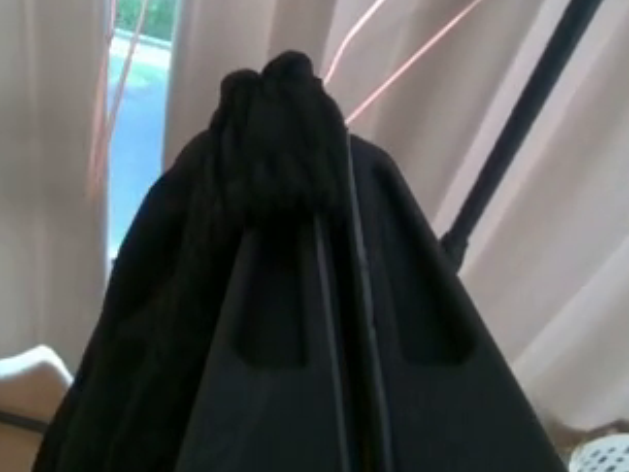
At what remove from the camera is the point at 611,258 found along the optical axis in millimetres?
874

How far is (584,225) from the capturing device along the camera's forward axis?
863mm

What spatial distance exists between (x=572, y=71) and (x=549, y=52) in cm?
29.9

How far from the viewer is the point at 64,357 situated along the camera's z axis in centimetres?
131.9

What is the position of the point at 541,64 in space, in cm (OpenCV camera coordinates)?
(16.6, -12.6, 49.5)

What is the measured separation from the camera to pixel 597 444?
117.5 cm

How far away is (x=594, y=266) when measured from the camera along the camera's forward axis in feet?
2.915

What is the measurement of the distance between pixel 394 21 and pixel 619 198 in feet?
1.160

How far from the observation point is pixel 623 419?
3.844 ft

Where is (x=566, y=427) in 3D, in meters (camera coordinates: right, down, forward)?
(0.432, 0.330, 1.210)

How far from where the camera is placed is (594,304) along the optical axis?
95.7 cm

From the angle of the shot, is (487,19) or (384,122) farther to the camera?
(384,122)

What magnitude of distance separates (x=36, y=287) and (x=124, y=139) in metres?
0.441

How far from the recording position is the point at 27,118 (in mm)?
900

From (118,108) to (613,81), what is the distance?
1.958 feet

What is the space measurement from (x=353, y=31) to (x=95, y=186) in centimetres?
45.2

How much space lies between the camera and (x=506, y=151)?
551 millimetres

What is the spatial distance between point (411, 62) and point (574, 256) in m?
0.356

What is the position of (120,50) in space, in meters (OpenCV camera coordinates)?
(-0.240, -0.229, 0.799)
